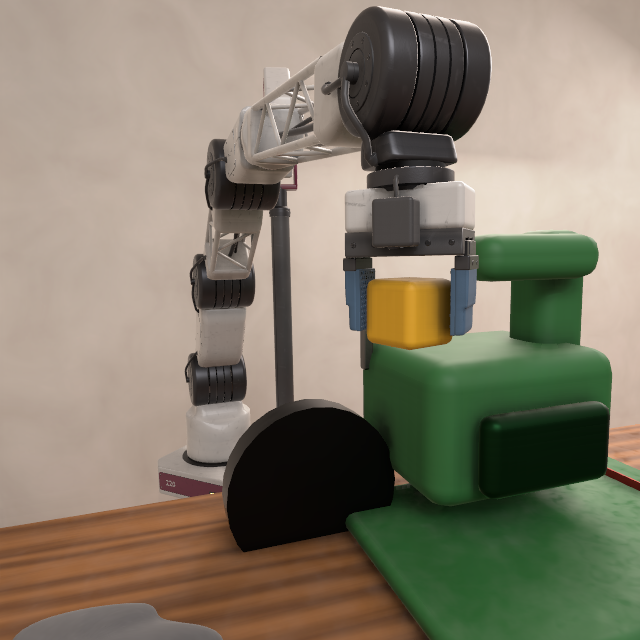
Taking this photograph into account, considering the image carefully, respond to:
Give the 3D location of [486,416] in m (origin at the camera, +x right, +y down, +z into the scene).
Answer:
(0.232, 0.134, 0.695)

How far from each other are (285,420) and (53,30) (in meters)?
2.181

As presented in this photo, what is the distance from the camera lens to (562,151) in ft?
9.790

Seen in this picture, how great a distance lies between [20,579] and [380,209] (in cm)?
73.3

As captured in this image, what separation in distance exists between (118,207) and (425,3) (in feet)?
6.191

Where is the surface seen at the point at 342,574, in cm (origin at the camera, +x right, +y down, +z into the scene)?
(3.2, 36.0, 70.5)

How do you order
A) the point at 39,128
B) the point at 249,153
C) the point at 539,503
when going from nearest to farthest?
1. the point at 249,153
2. the point at 539,503
3. the point at 39,128

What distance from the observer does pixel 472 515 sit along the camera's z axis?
801 millimetres

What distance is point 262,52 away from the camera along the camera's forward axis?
2369 millimetres

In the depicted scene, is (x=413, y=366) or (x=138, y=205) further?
(x=138, y=205)

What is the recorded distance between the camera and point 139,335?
7.650ft

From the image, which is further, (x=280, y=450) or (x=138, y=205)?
(x=138, y=205)

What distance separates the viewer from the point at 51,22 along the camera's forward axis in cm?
208.4

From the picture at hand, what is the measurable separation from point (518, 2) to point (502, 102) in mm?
547

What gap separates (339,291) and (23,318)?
1.472 meters

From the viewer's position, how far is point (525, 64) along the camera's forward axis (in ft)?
9.306

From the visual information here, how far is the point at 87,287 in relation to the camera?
7.344 feet

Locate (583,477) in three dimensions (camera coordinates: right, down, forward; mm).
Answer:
(384, 230, 728)

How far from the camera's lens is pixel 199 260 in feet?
3.825

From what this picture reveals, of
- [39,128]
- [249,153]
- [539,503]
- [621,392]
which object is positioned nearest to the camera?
[249,153]

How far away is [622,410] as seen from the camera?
132.89 inches

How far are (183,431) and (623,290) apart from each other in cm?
287.0

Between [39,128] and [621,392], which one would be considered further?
[621,392]
